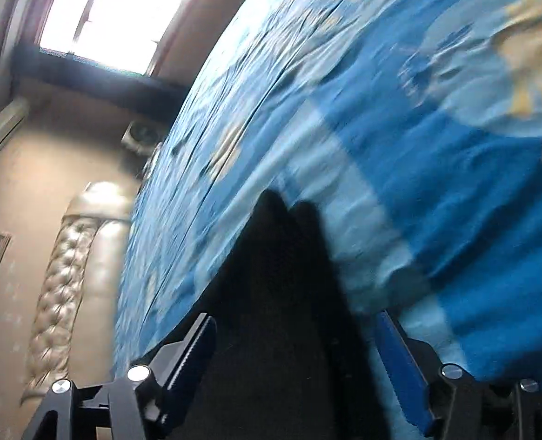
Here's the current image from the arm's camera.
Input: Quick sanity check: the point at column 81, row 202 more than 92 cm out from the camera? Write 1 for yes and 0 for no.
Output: 1
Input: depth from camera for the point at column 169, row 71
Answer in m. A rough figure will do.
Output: I'd estimate 2.77 m.
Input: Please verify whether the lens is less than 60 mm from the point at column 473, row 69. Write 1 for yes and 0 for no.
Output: 0
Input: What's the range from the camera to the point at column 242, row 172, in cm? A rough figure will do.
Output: Around 30 cm.
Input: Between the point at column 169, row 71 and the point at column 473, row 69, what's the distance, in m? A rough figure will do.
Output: About 3.37 m, straight-line.
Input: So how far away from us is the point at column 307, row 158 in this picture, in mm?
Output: 197 mm or so.
